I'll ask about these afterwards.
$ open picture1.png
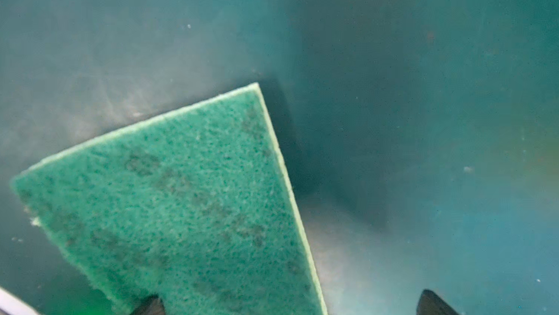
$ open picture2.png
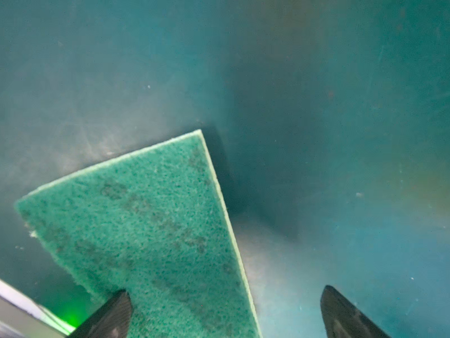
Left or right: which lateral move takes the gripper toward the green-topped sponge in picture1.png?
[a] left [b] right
[a]
